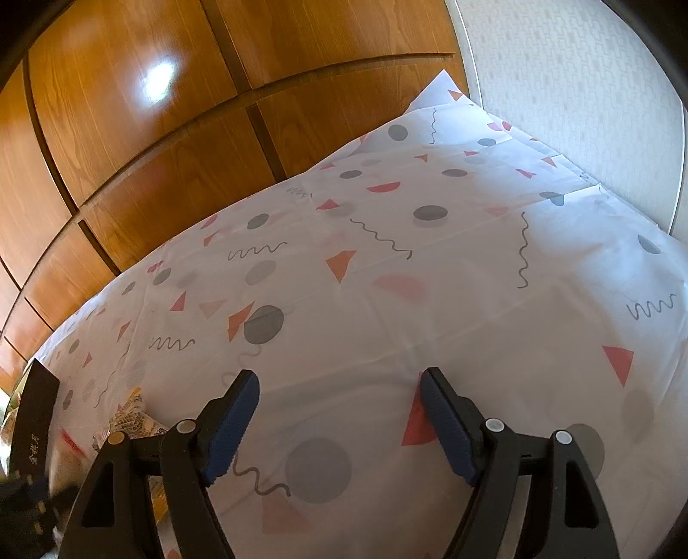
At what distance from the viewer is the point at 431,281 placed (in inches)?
6.10

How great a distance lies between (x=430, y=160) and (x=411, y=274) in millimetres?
227

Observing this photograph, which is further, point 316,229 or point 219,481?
point 316,229

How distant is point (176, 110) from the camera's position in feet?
0.864

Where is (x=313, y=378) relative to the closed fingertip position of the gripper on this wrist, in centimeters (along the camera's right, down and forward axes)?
(-1.4, 0.4, 0.1)

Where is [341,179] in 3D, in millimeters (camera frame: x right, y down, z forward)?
(4, -155, 315)

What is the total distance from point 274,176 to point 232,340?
0.313m

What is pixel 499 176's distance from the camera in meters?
0.228

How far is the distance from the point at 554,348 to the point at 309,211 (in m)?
0.252

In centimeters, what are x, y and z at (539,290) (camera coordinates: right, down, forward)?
(12.1, -0.6, 12.5)

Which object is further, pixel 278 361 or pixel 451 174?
pixel 451 174

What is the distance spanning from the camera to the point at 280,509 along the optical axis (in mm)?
85

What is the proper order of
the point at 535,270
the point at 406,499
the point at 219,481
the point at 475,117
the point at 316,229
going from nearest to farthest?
the point at 406,499 < the point at 219,481 < the point at 535,270 < the point at 316,229 < the point at 475,117

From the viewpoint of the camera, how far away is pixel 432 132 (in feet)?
1.117

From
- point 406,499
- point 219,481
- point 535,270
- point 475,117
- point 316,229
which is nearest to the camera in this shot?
point 406,499

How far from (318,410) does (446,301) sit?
0.297 feet

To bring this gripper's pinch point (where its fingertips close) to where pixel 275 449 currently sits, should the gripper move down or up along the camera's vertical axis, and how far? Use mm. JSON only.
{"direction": "down", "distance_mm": 34}

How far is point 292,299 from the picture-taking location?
179 millimetres

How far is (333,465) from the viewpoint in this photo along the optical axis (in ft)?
0.317

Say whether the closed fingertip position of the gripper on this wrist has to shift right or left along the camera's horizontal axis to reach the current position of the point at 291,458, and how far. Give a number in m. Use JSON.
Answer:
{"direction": "left", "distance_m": 0.022}

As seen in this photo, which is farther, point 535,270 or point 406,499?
point 535,270

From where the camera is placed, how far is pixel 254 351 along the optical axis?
0.510 feet

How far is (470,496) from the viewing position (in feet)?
0.231

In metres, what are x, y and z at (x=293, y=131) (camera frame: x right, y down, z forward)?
(-0.069, -0.259, 0.342)

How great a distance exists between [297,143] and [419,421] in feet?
1.321

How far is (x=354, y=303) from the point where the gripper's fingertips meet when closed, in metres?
0.047

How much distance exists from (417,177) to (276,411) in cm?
27.0
